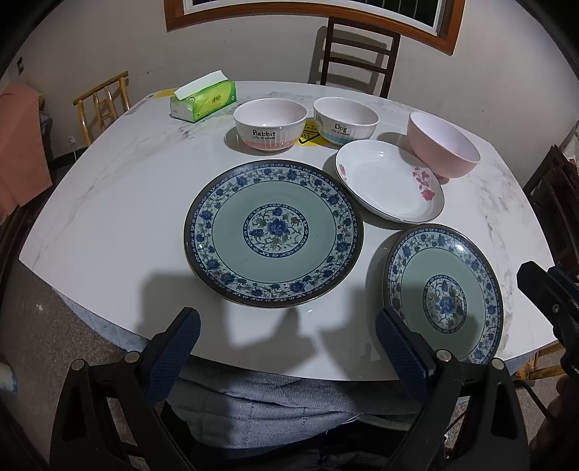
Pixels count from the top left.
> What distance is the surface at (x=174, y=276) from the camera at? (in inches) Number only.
8.6
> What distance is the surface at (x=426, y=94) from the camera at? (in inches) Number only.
34.0
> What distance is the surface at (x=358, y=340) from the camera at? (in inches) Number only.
7.6
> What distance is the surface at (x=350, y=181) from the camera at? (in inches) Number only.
11.5
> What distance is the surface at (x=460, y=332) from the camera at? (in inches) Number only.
7.3
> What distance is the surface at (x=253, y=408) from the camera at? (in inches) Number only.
7.1
